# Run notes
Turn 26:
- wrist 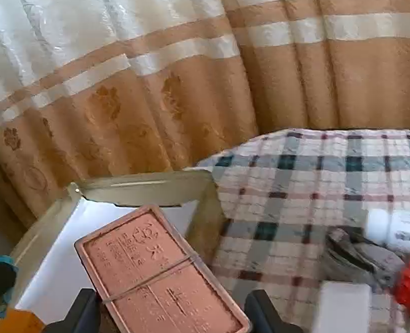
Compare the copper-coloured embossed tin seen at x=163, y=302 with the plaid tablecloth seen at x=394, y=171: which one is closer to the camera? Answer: The copper-coloured embossed tin
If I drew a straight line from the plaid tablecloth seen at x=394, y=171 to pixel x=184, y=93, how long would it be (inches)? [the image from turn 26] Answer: Approximately 14.6 inches
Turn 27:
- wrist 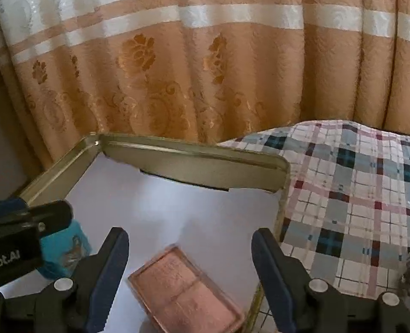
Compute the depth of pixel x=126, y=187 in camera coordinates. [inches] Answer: Approximately 9.4 inches
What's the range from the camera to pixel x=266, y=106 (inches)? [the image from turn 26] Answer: Approximately 19.1 inches
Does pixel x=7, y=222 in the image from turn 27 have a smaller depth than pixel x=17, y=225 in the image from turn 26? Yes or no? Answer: Yes
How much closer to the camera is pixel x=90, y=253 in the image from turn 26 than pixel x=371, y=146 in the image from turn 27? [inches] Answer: 5.4 inches
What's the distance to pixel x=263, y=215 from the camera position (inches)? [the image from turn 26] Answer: Approximately 12.1 inches
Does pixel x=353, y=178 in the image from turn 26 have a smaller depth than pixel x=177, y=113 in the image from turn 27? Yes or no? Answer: Yes
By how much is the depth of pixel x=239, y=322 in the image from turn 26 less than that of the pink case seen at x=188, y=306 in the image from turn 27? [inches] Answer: 1.3 inches
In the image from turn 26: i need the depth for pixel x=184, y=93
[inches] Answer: Approximately 21.4 inches
